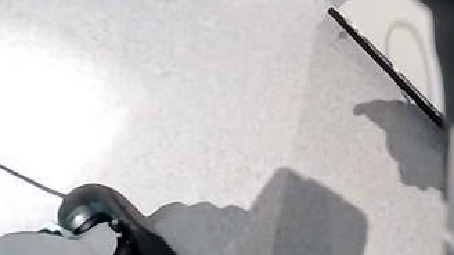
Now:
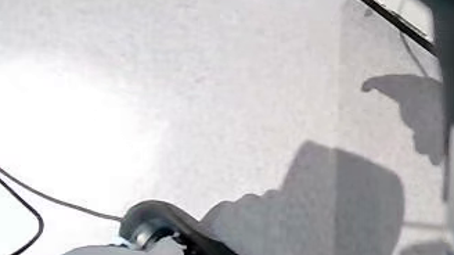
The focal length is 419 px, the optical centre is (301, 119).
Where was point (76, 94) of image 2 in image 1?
[41, 69]
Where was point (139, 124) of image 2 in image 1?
[98, 107]
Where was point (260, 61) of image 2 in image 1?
[230, 65]
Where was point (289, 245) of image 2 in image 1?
[227, 249]
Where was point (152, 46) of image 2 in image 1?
[126, 34]
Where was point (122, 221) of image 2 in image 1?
[64, 199]
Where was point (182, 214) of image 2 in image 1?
[124, 202]
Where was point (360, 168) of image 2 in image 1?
[310, 184]
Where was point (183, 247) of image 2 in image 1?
[118, 235]
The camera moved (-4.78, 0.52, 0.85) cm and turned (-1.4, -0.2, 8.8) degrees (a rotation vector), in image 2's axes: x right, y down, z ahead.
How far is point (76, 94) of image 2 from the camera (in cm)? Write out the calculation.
Same point in image 1: (41, 69)
Lens distortion: too large to triangulate
Estimated depth ~ 47.8 cm
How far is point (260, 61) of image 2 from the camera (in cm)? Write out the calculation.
Same point in image 1: (230, 65)
Lens distortion: small
Without the rotation = (230, 65) rotated by (1.4, 0.2, -8.8) degrees = (223, 66)
Shift in x = 223 - 260 = -37 px
Pixels from centre = 223 - 301 = -78 px
Depth = (focal length * move right - pixels from centre * move ahead) / shift = (419 * (-4.78) - (-78) * 0.85) / (-37) = (-2002.82 - (-66.3)) / (-37) = -1936.52 / (-37) = 52.3 cm
